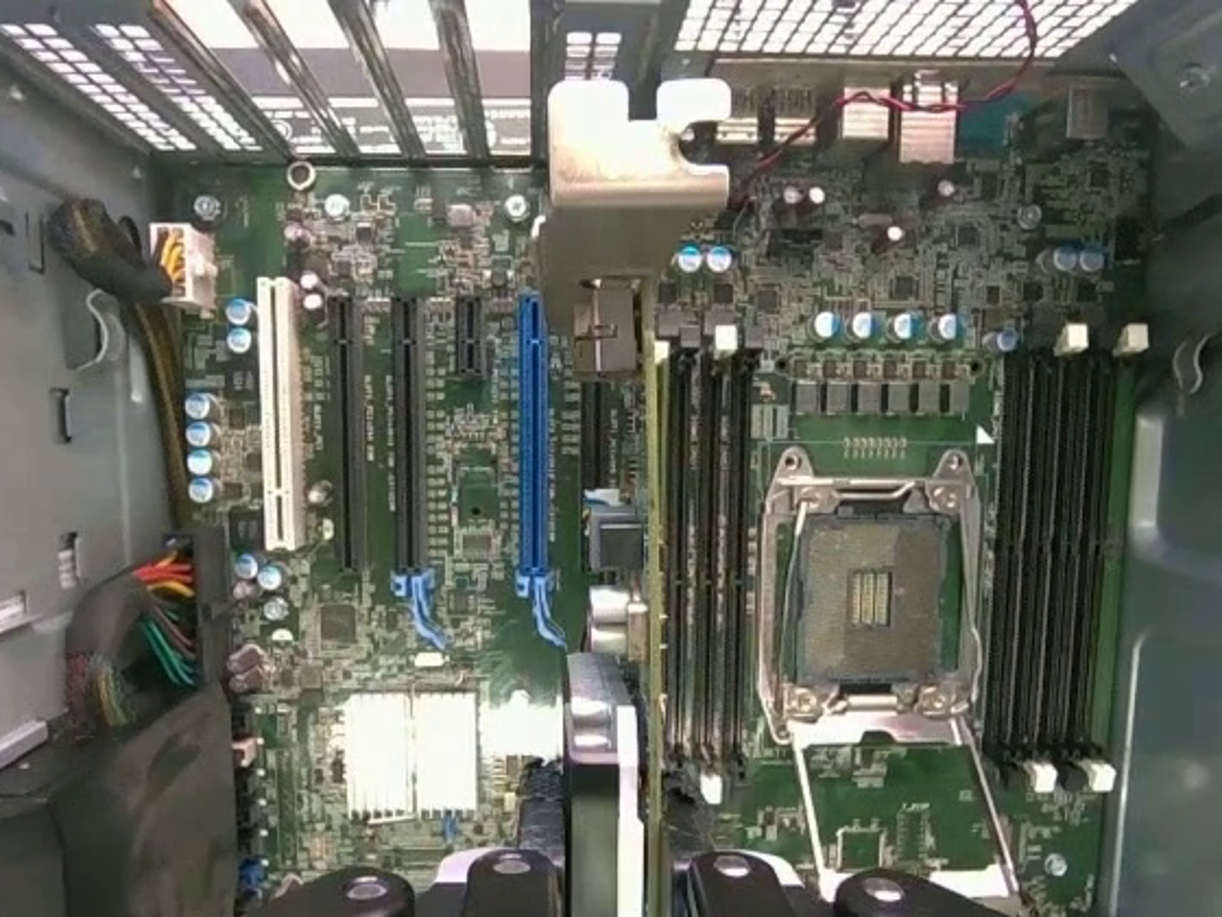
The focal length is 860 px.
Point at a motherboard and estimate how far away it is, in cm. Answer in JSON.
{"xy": [897, 415], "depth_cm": 29.1}
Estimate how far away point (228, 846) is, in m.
0.271
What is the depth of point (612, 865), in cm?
13.1
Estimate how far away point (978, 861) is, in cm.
31.0
